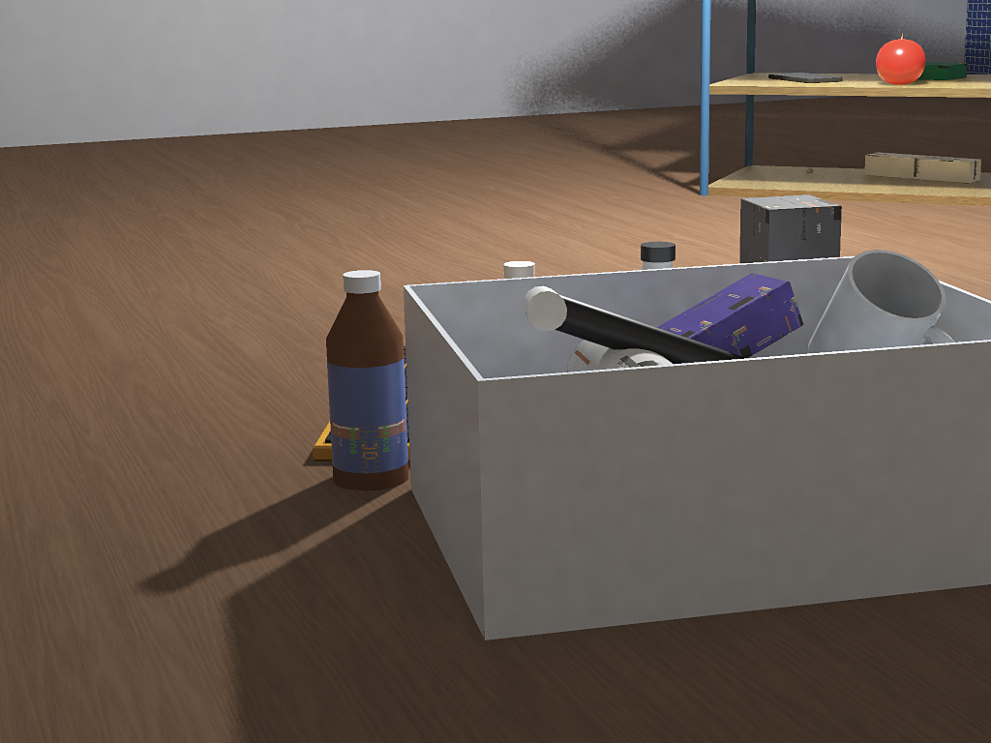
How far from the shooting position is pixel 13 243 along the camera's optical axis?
2458 mm

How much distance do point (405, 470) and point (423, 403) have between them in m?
0.133

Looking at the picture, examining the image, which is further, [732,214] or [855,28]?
[855,28]

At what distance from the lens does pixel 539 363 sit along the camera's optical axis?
125.1 cm

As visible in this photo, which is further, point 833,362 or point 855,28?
point 855,28

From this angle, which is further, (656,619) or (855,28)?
(855,28)

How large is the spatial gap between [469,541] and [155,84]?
316.6cm

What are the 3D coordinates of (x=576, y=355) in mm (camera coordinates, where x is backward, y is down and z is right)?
(-1123, -12, 59)

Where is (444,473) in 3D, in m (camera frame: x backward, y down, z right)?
(-1.083, 0.072, -0.036)

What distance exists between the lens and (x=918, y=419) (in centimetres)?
100.0

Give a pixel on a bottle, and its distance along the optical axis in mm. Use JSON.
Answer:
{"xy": [367, 390], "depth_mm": 1237}

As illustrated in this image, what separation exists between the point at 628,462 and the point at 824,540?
0.148 m

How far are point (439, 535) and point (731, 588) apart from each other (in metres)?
0.231

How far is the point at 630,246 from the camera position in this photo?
2308 millimetres

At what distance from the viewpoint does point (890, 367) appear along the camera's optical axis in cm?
98.7

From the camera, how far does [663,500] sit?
977mm

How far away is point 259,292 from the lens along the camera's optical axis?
2039mm

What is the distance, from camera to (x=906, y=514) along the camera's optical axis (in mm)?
1016
